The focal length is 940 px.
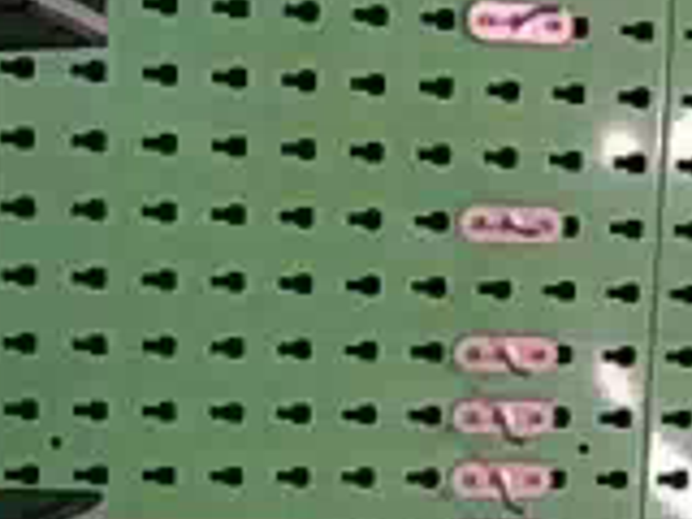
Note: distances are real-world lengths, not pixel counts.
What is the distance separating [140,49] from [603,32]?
375 millimetres

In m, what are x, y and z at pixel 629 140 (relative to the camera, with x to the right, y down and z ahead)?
(0.239, -0.101, 0.762)

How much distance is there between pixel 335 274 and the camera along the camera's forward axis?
0.791 m

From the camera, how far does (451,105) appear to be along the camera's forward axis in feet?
2.521

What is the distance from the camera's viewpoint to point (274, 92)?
2.550ft

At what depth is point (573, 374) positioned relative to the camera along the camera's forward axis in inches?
31.04

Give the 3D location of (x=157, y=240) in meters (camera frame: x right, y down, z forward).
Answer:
(-0.149, -0.016, 0.798)

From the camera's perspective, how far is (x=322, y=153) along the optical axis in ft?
2.558

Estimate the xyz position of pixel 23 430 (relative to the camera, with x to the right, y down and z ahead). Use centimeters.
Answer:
(-26.1, 14.2, 82.4)

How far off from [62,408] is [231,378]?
140 mm

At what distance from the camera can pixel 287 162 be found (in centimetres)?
78.2

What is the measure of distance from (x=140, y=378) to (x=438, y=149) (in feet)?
1.028

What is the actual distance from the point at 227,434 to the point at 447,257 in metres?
0.239

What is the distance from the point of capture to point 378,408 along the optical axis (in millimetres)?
803

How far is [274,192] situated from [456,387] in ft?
0.733

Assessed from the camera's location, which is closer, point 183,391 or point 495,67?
point 495,67

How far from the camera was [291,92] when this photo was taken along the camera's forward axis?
0.775 m

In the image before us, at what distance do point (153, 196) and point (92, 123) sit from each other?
0.243 feet

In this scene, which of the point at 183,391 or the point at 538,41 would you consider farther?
the point at 183,391

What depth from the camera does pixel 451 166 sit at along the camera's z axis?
77.3cm

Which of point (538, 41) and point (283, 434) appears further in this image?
point (283, 434)
